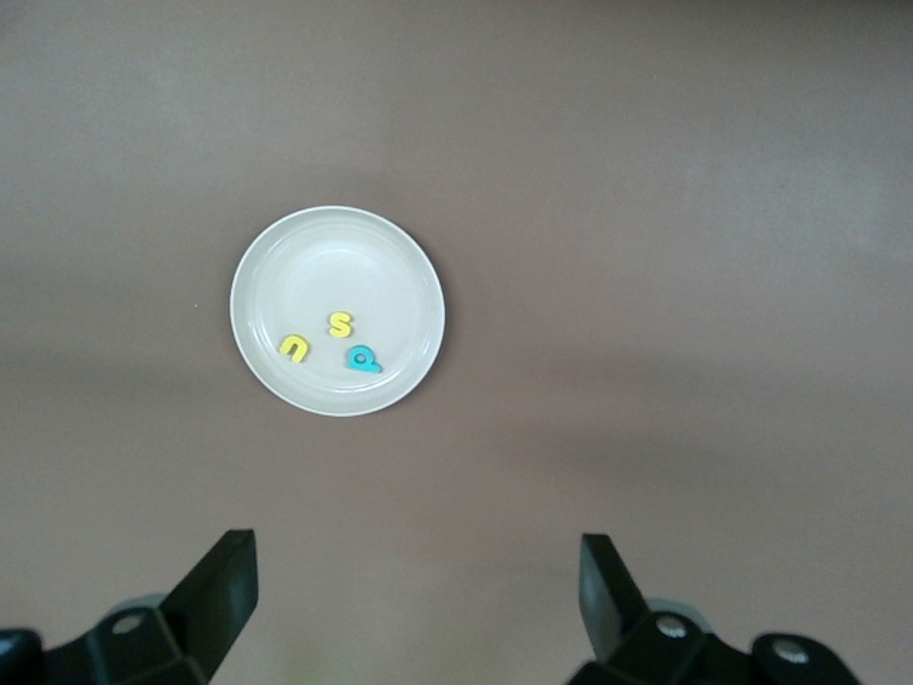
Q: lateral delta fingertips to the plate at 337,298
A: 103 mm left
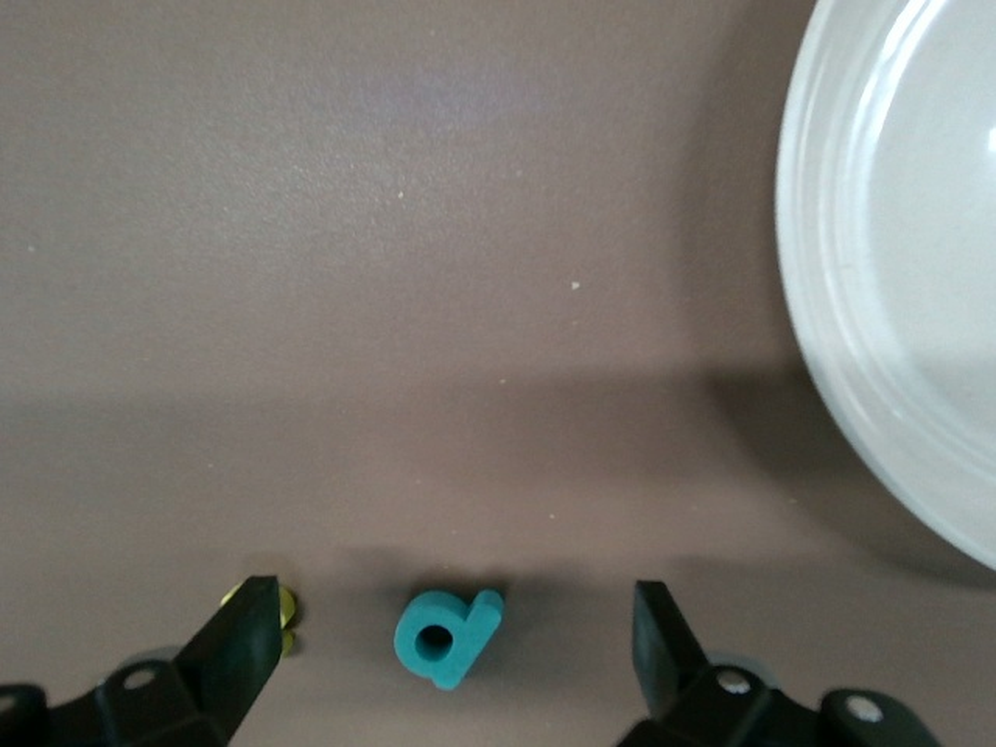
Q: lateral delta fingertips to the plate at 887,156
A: 103 mm right
